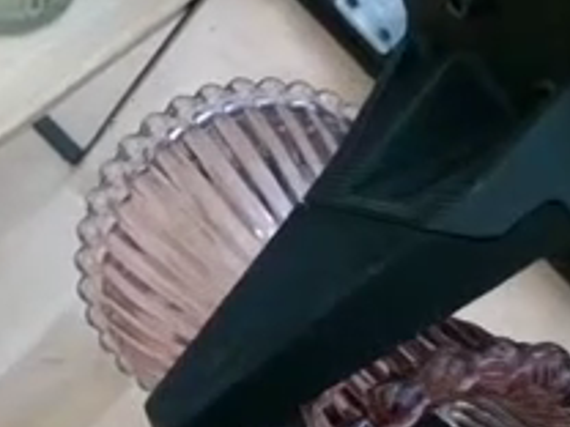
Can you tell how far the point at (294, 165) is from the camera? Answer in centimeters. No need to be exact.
approximately 15 centimeters
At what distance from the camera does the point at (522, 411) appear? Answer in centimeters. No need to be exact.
approximately 12 centimeters
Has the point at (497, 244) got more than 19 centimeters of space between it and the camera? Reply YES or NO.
NO
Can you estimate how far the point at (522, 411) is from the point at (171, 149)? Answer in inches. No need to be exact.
approximately 3 inches
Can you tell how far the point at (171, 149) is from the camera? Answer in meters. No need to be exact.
approximately 0.16 meters
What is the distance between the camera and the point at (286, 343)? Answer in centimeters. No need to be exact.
approximately 10 centimeters
